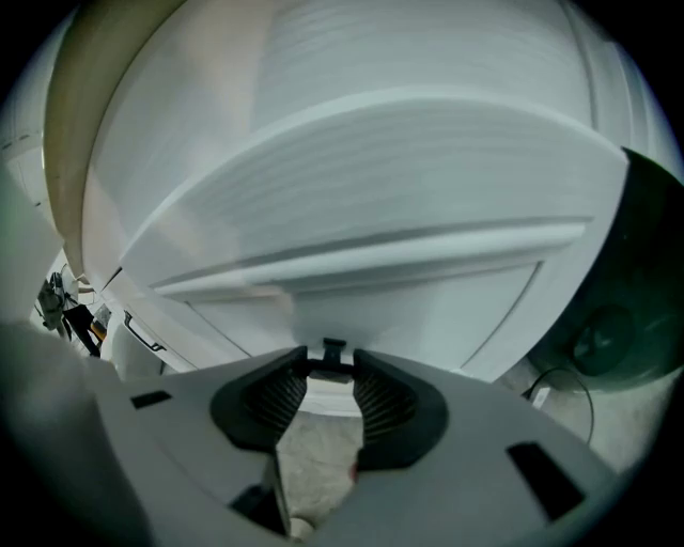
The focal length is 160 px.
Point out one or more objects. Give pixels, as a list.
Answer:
- dark round bin [630, 311]
- small black handle [333, 349]

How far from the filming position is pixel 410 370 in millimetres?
74
